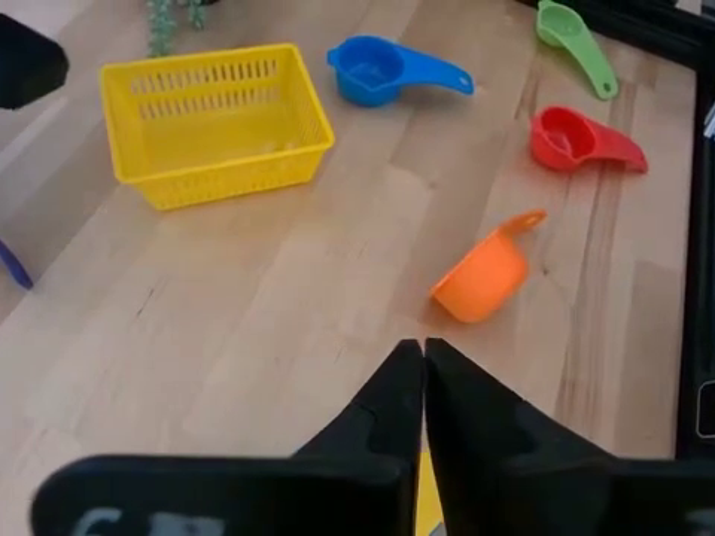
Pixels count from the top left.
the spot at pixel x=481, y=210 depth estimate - 42.2 centimetres
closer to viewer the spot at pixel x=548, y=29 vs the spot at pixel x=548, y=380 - The spot at pixel x=548, y=380
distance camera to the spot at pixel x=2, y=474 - 28.6 centimetres
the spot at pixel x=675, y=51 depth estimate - 55.5 centimetres
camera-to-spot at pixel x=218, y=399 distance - 32.1 centimetres
